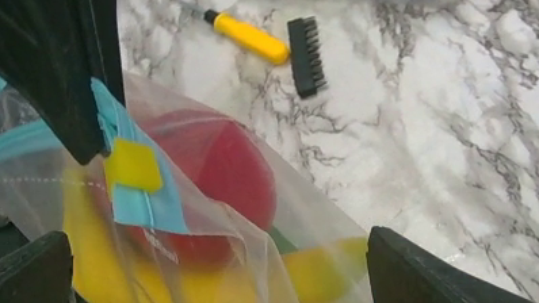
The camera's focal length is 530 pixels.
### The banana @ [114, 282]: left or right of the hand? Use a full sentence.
The side of the gripper that the banana @ [114, 282] is on is the left.

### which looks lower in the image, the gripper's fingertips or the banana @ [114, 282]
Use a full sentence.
In the image, the banana @ [114, 282] appears lower than the gripper's fingertips.

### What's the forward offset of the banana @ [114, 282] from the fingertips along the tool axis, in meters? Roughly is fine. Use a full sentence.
The along-axis distance from the fingertips to the banana @ [114, 282] works out to 0.03 m.

